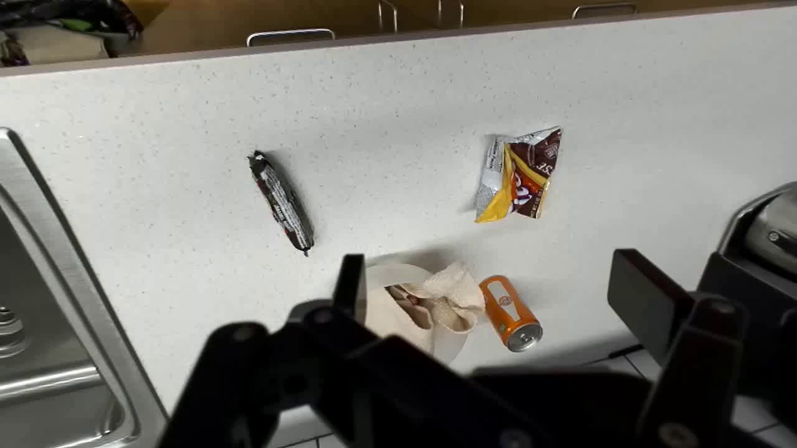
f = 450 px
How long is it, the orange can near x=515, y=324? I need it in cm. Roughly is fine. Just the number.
11

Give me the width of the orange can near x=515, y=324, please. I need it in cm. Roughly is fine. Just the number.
5

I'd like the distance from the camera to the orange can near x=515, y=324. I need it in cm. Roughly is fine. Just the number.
60

